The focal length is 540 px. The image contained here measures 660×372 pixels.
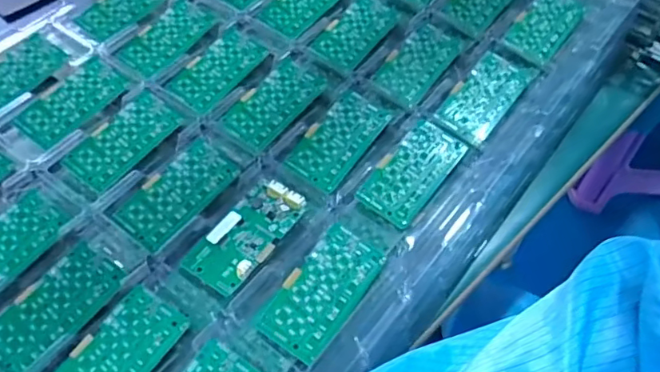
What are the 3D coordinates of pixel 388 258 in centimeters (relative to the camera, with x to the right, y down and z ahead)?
(4.3, 5.3, 38.9)

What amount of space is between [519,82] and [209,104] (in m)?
0.273

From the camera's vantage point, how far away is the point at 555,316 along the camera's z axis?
0.270 metres

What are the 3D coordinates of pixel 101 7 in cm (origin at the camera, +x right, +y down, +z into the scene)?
(-22.6, -17.5, 57.2)

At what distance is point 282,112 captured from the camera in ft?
1.568

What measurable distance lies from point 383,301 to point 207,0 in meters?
0.369

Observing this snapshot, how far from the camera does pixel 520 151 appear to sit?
454mm

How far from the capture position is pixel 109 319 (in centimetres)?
35.9

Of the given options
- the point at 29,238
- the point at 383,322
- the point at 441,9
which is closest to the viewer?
the point at 383,322

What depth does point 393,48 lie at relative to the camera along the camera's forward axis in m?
0.514

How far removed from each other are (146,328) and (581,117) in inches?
17.85

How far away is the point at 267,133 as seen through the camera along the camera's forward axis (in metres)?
0.465

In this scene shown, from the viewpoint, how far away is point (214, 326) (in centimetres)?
35.6

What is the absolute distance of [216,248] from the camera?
0.400m

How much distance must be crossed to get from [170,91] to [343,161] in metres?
0.172

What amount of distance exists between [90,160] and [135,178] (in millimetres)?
45

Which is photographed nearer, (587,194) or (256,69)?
(256,69)

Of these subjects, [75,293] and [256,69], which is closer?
[75,293]

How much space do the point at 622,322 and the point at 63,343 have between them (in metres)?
0.338

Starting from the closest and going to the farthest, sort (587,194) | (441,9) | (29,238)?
(29,238), (441,9), (587,194)

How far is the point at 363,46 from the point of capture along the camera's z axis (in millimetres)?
527

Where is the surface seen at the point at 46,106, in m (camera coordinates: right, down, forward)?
(-0.243, -0.066, 0.490)

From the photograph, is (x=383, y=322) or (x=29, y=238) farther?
(x=29, y=238)
